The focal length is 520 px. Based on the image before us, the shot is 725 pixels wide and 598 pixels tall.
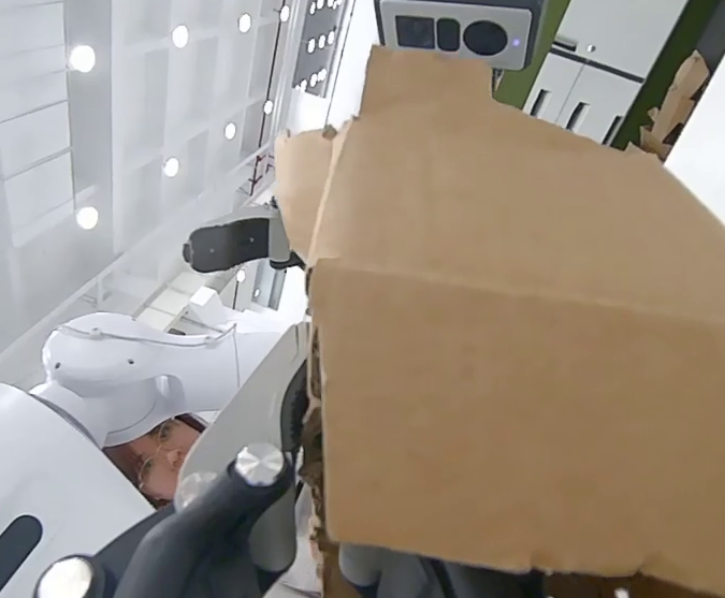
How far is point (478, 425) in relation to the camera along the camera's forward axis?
0.212ft

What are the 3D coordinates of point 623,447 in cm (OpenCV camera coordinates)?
(3.2, 1.9, 6.4)

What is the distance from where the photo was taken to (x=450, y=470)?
6.3cm

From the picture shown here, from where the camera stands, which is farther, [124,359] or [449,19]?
[124,359]

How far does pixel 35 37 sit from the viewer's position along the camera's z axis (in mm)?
3807

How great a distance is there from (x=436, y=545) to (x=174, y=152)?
19.837ft

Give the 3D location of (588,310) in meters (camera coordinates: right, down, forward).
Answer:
(0.031, 0.002, 0.071)

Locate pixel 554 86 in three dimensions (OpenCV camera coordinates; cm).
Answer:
(53.6, -59.7, 147.4)

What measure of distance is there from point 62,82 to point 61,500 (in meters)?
4.81

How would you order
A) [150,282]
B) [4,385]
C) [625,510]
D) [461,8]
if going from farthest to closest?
[150,282] → [4,385] → [461,8] → [625,510]

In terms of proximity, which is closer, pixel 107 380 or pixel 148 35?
pixel 107 380

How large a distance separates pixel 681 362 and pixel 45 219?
5.16m

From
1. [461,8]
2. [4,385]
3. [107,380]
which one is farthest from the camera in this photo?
[107,380]

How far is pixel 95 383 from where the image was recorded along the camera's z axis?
0.50m

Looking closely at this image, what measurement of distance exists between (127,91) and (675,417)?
17.774 feet

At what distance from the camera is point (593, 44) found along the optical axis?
4.111 ft

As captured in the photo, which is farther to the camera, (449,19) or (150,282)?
(150,282)

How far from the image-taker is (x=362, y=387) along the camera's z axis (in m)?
0.07

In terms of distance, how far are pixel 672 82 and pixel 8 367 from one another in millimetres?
5042

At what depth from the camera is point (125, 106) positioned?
4.66 metres

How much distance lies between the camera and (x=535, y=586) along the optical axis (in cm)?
6.8

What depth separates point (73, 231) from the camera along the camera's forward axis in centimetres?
463.6

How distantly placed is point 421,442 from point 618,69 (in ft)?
4.75
